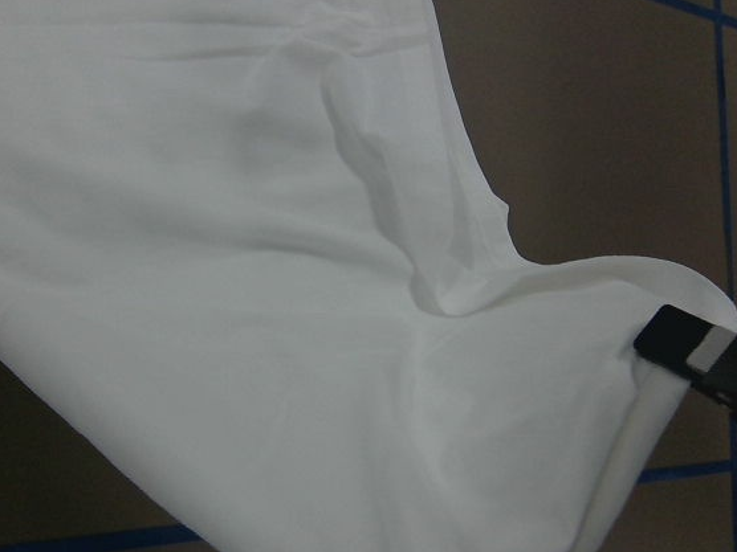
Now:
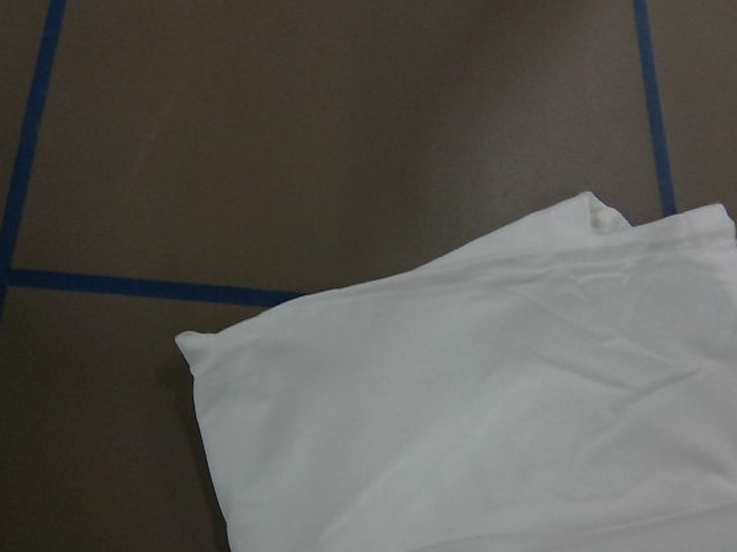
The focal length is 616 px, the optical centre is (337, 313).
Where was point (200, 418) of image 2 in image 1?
out of view
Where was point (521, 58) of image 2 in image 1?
out of view
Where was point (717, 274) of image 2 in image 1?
out of view
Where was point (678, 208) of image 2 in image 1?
out of view
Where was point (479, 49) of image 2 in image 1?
out of view
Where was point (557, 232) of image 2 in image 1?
out of view
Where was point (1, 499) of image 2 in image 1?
out of view
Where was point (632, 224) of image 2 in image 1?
out of view
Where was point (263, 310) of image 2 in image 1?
out of view
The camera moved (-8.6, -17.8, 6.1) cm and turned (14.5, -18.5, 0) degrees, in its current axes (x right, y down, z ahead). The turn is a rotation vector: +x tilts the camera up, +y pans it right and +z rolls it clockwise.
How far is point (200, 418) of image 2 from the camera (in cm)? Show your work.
In image 1: out of view, so can't triangulate
Estimated depth ≈ 32.3 cm
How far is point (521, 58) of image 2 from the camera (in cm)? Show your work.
In image 1: out of view, so can't triangulate
Estimated depth ≈ 41.9 cm
